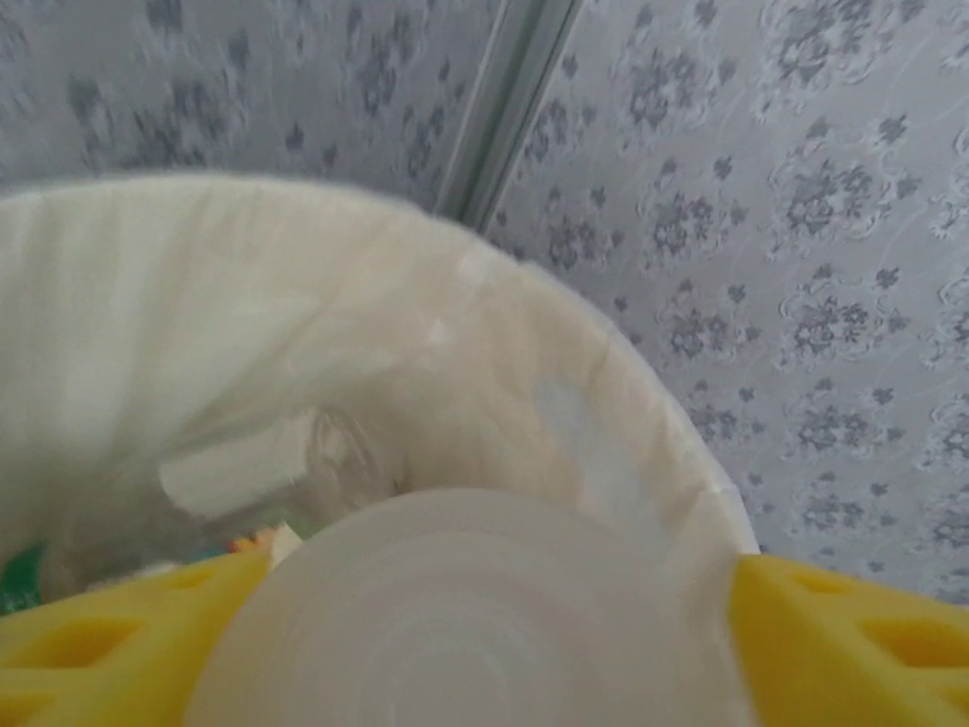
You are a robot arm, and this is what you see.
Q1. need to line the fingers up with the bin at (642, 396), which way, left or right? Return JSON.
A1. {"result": "right"}

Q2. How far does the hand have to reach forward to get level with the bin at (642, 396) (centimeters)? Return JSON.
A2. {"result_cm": 10.5}

